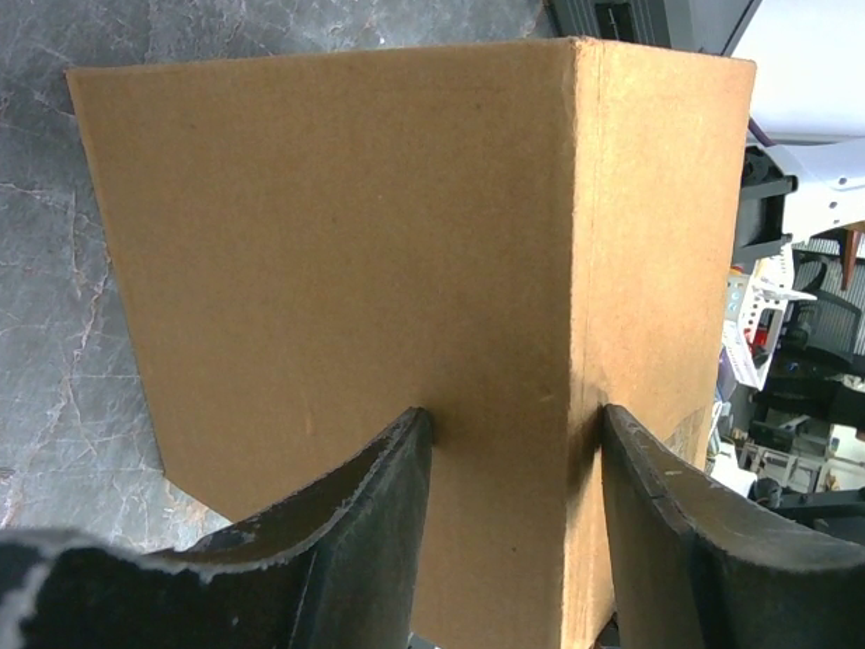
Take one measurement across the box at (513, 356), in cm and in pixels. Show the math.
Physical span ≈ 21.0 cm
Opposite edges: (143, 380), (718, 344)
Apparent span = sqrt((718 - 143)^2 + (380 - 344)^2) = 576 px
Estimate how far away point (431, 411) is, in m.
0.140
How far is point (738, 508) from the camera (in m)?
0.083
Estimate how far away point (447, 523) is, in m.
0.148
